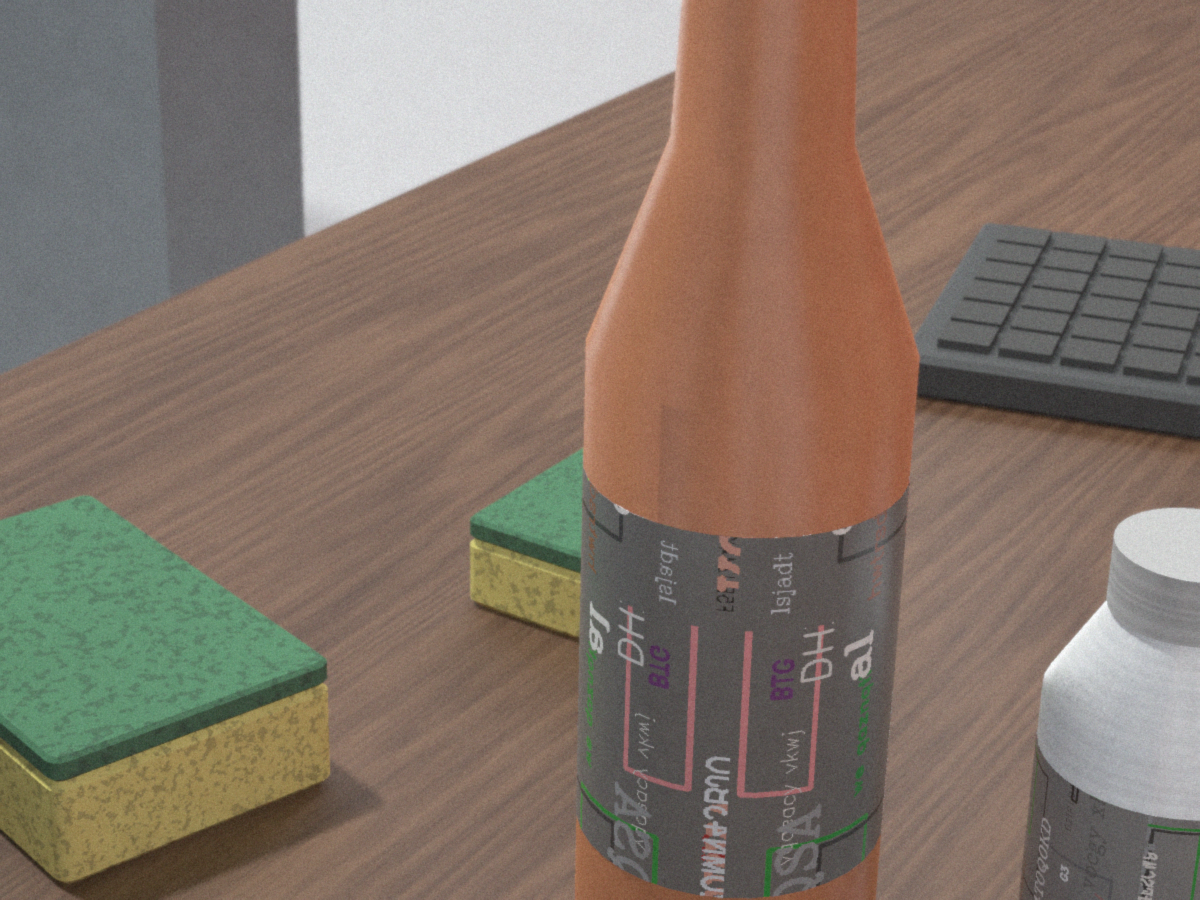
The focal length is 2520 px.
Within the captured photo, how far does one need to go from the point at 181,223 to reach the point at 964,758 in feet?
5.714

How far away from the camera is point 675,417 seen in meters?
0.431

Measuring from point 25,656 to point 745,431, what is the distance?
8.13 inches

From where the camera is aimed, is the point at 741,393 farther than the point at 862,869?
No

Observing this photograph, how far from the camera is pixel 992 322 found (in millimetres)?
791

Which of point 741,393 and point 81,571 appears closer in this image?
point 741,393

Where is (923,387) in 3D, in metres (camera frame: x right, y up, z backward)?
(0.099, 0.019, -0.775)

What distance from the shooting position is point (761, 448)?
0.429 meters

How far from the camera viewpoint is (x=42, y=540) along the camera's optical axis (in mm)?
610

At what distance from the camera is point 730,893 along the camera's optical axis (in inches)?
18.41

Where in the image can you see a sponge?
[138, 694]

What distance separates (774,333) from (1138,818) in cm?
11.4

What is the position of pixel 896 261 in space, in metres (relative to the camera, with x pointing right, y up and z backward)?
(0.104, 0.066, -0.886)

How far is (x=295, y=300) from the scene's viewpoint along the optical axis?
2.758 ft

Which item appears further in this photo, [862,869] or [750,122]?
[862,869]

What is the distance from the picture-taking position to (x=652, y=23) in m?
4.188

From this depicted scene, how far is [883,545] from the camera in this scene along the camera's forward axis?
0.450 meters

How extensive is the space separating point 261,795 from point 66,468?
191 millimetres
